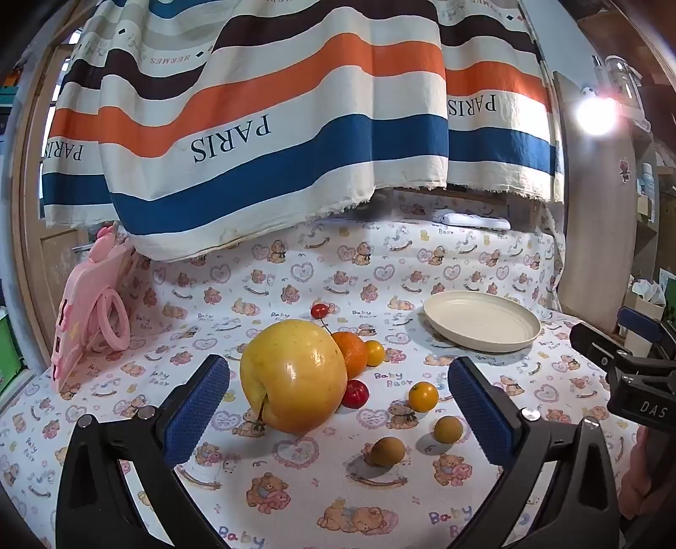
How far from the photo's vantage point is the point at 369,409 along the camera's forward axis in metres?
0.216

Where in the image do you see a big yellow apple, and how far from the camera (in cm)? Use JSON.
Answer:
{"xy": [293, 375], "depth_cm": 15.9}

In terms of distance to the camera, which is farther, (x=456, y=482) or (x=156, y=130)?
(x=156, y=130)

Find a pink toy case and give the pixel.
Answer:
(91,312)

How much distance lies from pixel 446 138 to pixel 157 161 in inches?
17.27

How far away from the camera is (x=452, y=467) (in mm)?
143

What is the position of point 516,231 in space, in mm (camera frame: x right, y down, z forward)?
(370, -104, 431)

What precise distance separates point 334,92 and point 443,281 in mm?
360

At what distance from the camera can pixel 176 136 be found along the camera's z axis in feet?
0.923

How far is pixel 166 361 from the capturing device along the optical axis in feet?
0.873

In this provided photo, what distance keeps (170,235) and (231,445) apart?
0.282 m

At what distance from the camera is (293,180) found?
32.8 cm

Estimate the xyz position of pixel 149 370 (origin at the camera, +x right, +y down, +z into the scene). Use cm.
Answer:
(-23.2, 11.1, 24.7)

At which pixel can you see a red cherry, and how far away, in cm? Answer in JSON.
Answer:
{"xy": [319, 311], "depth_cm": 39.6}

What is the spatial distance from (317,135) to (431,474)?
374 millimetres

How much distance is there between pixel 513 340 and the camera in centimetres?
30.5

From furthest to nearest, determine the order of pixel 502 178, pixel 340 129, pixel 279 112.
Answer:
pixel 502 178 → pixel 279 112 → pixel 340 129

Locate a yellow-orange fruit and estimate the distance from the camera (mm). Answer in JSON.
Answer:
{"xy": [422, 396], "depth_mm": 201}

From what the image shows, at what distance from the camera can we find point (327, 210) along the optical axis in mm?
303

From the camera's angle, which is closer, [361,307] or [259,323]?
[259,323]

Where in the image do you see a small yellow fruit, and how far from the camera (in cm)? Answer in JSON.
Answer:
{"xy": [374, 351], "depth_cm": 27.5}

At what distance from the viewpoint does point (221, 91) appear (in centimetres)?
27.5
